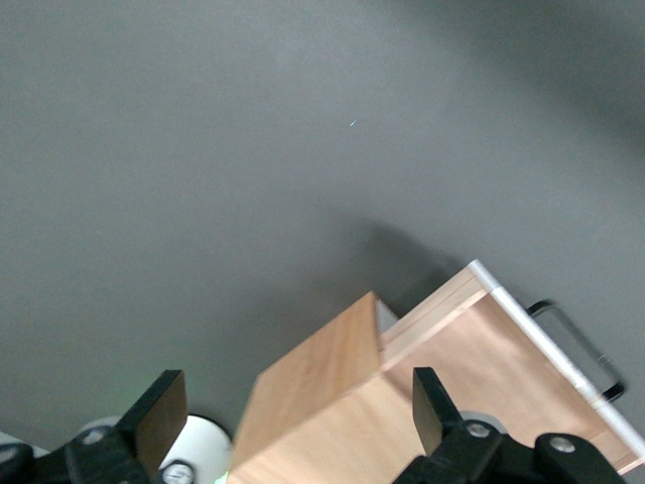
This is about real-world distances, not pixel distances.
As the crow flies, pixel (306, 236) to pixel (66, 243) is 402 mm.
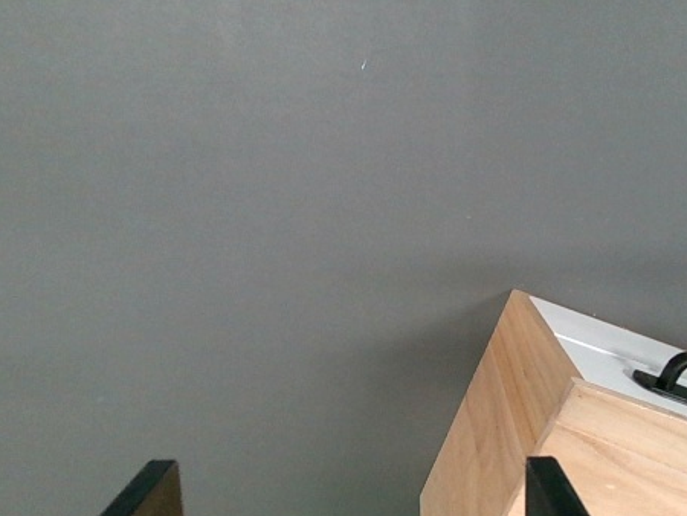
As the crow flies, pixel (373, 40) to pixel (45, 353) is 456 mm.
